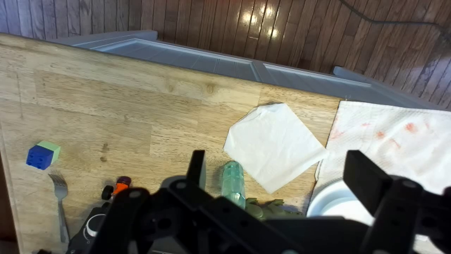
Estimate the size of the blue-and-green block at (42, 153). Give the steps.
Real size ≈ 5.1 cm
Endpoints: (37, 168), (48, 142)
Size in the image = √((48 − 37)² + (168 − 142)²) = 28 px
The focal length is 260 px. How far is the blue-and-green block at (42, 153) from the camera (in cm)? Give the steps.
Distance = focal length × real size / size in the image = 260 × 5.1 / 28 = 47.4 cm
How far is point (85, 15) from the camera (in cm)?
125.5
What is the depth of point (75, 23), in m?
1.27
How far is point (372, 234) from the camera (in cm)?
7.7
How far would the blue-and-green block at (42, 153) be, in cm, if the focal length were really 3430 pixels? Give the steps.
Distance = focal length × real size / size in the image = 3430 × 5.1 / 28 = 624.8 cm
